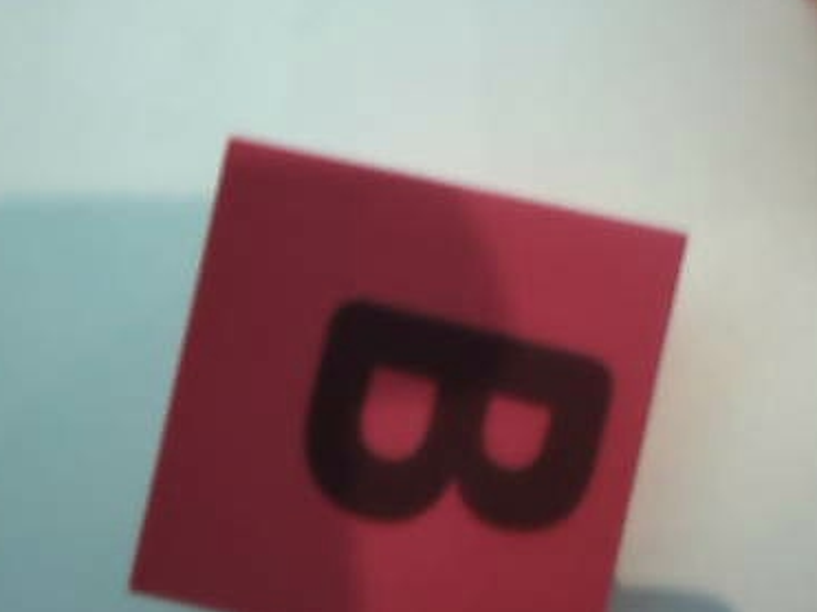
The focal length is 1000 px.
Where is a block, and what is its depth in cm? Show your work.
Pixel: (415, 384)
Opposite edges: (182, 367), (636, 466)
Span in the image = sqrt((636 - 182)^2 + (466 - 367)^2) = 465 px
True span ≈ 5.1 cm
Distance from the camera = focal length * true span / span in the image = 1000 * 5.1 / 465 = 11.0 cm
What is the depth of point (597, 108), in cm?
15.7
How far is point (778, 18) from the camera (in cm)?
15.5
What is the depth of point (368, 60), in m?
0.159
